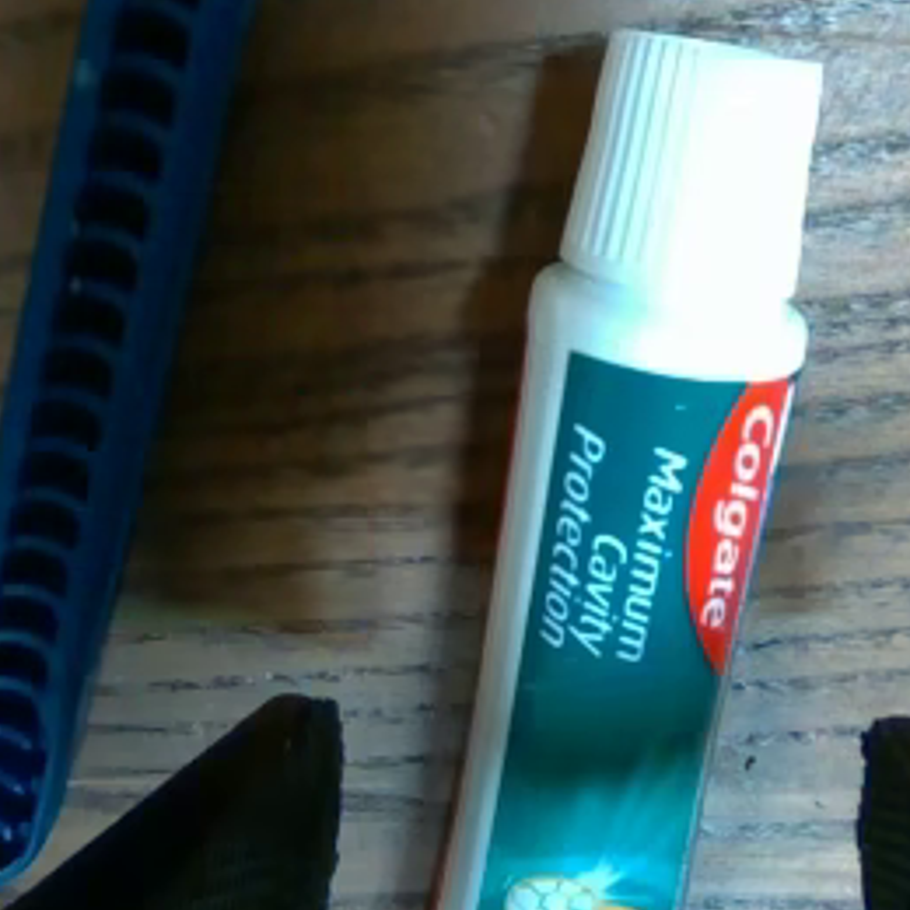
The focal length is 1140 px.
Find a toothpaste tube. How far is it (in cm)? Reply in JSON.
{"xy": [645, 495], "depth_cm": 8.5}
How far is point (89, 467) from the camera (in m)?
0.09
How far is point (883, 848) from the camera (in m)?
0.09
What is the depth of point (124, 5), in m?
0.08
